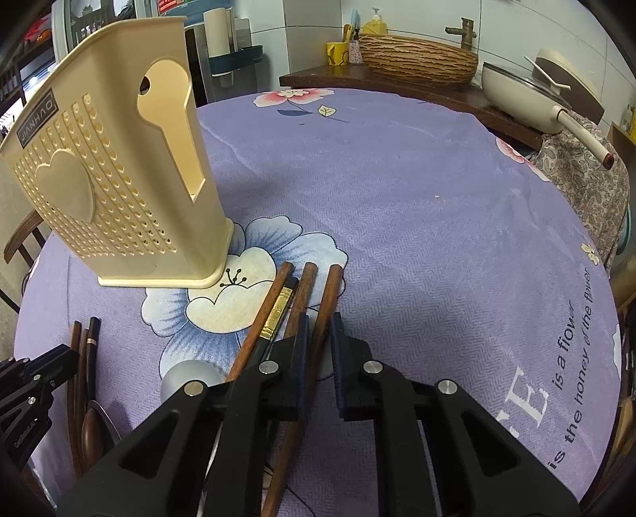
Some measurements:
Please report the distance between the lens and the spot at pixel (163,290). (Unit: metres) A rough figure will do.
I'd say 0.15m.
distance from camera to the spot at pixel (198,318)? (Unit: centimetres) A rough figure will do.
Roughly 14cm.
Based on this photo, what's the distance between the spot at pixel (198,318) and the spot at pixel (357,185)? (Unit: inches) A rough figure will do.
~6in
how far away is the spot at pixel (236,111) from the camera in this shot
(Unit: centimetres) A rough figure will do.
I'd estimate 36cm.
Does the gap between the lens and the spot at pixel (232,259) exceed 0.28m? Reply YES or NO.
NO
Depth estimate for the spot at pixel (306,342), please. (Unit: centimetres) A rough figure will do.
Close to 10cm.
